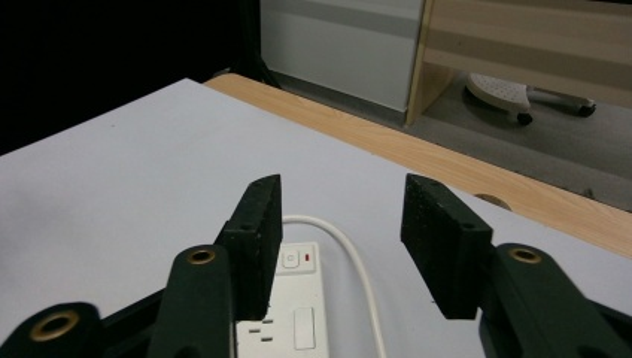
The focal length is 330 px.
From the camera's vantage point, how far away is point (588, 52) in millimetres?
1081

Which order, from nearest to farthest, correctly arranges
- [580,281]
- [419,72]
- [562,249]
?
[580,281] < [562,249] < [419,72]

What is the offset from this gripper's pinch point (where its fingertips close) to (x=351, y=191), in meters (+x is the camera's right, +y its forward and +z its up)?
(0.032, 0.257, -0.008)

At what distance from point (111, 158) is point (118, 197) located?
0.09 metres

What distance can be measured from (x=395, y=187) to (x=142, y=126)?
38.5 centimetres

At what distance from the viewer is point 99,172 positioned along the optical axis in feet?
1.34

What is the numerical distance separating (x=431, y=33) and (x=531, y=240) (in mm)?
1239

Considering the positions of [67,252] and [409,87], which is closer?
[67,252]

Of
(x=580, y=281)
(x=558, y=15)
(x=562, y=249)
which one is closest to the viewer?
(x=580, y=281)

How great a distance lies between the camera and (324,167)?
1.321ft

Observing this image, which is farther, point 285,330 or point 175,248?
point 175,248

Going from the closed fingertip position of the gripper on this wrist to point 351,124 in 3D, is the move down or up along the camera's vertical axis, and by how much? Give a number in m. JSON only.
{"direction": "up", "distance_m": 0.092}

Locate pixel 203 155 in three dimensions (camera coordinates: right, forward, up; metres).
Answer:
(-0.149, 0.430, 0.030)

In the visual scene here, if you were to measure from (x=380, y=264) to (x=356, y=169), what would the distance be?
137 millimetres

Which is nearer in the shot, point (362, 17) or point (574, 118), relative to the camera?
point (362, 17)

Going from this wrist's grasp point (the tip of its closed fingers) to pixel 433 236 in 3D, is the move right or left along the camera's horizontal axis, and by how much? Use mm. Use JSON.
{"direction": "right", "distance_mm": 22}

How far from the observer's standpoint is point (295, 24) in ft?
5.41

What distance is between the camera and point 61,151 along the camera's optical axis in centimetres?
44.6

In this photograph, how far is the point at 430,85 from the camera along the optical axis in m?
1.60

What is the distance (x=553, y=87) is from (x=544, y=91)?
672 mm

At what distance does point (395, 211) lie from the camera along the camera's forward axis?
34.5 centimetres

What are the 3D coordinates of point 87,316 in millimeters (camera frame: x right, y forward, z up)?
(-39, 54, -23)

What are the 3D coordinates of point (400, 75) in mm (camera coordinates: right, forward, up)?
(386, 1474, 471)

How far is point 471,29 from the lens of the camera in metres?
1.24

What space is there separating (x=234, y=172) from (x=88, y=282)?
0.18 m

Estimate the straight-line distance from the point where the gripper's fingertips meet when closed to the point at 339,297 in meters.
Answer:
0.19

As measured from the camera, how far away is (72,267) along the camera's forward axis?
0.30 meters
